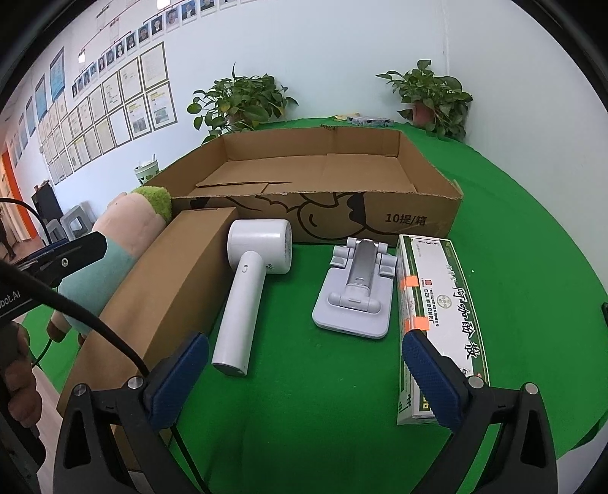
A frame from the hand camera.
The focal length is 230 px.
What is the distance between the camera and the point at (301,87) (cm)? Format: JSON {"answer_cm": 104.7}
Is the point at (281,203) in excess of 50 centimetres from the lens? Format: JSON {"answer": false}
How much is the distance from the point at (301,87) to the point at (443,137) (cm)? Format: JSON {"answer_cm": 81.1}
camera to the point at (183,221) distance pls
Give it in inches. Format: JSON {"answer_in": 9.4}
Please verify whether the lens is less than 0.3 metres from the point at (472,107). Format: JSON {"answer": false}
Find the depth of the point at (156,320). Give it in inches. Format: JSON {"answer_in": 5.5}
